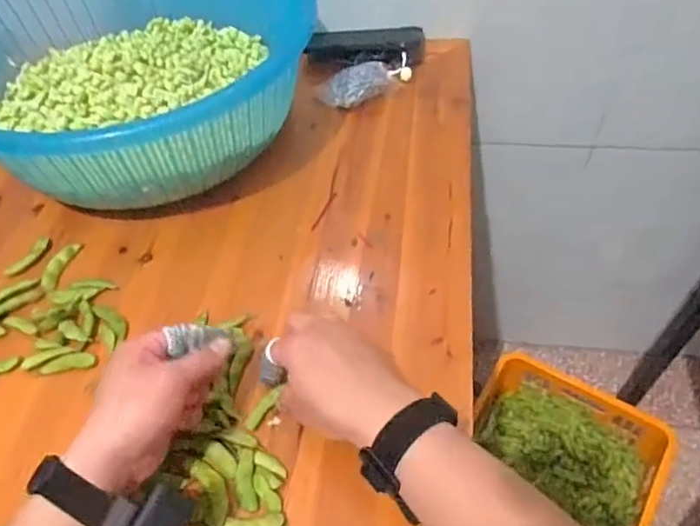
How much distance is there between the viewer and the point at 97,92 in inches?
24.37

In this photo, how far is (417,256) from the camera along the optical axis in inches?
22.94

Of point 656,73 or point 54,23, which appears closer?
point 54,23

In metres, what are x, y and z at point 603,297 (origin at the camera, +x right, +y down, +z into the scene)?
(0.503, 0.069, 1.164)

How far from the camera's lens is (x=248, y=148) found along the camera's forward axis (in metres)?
0.616

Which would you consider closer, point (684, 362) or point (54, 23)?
point (54, 23)

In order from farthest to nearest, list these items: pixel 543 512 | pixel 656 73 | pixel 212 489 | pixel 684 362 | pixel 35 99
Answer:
pixel 684 362 → pixel 656 73 → pixel 35 99 → pixel 212 489 → pixel 543 512

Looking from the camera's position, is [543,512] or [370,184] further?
[370,184]

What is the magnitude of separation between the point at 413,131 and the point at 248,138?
211 mm

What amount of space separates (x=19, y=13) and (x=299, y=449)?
65.0 centimetres

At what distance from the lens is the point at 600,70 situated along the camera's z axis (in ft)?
3.705

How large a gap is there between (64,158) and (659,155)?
99.9cm

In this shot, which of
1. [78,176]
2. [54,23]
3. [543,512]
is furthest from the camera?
[54,23]

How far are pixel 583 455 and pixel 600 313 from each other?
29.1cm

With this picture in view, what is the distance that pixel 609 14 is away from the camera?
1106 millimetres

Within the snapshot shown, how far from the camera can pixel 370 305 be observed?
55.0cm

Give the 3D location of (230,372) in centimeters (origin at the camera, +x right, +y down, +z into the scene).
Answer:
(-10.4, 9.5, 50.4)

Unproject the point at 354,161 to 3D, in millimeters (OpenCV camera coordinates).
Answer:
(5, -118, 680)

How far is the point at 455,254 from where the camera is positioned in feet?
1.909

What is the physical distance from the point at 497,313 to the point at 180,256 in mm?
833

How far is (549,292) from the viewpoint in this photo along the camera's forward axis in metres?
1.213

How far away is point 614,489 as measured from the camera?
0.998 meters
